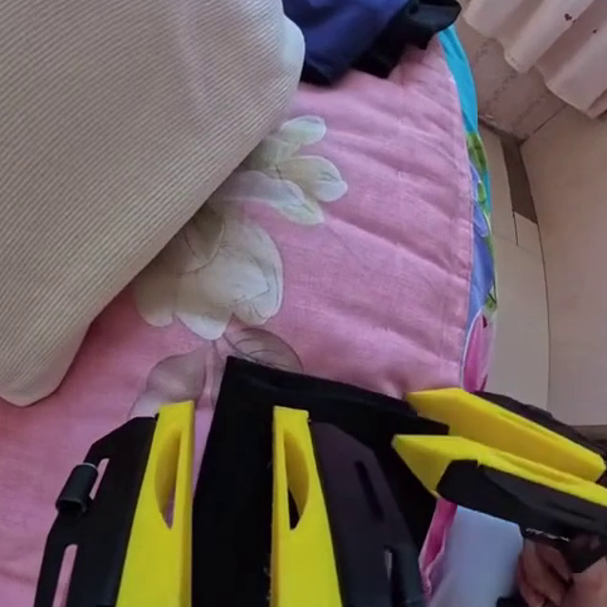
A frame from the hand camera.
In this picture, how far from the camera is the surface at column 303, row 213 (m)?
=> Somewhere near 0.254 m.
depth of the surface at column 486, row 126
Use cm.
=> Approximately 164.4 cm.
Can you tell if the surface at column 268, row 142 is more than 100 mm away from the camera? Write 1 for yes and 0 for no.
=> 1
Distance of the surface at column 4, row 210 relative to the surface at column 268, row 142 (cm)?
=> Close to 19.1 cm.
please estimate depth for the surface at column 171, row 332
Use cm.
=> Around 20.5 cm.
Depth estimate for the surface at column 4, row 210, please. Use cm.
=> Around 13.3 cm.
